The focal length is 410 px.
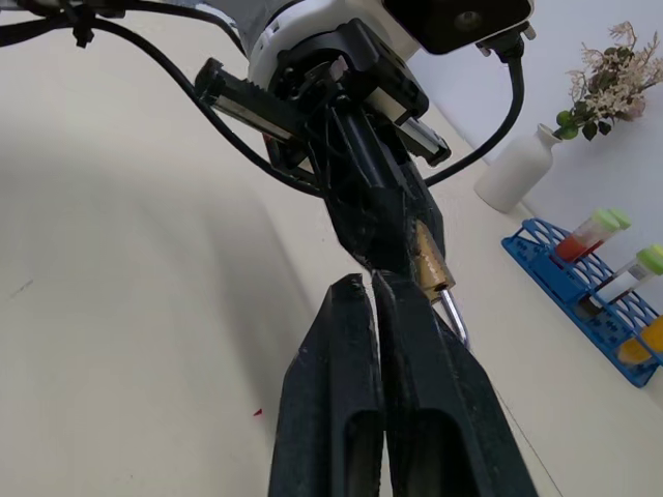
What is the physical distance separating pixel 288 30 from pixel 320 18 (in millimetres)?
13

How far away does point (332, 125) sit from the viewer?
0.452ft

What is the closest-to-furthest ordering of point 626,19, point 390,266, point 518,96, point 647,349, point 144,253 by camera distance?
point 390,266 → point 518,96 → point 144,253 → point 647,349 → point 626,19

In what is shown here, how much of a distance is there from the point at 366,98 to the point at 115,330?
7.65 inches

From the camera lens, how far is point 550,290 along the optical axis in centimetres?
55.6

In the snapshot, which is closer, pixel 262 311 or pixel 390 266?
pixel 390 266

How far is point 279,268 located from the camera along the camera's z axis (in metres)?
0.338

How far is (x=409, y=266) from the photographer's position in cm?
11.4

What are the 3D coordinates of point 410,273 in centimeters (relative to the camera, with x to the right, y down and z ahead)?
(2.3, 0.7, 11.3)

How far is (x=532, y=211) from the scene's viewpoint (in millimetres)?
735

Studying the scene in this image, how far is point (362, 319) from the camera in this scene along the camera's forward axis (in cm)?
7.5

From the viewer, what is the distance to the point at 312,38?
0.148 meters

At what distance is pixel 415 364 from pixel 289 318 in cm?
24.8

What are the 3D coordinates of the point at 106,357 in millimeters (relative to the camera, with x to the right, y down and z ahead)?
(-121, 61, 224)

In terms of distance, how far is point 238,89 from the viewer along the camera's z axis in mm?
123

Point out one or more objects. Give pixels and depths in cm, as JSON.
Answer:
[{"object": "padlock", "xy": [430, 264], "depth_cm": 11.6}]

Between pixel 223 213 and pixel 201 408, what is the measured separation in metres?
0.173

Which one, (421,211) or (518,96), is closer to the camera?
(421,211)
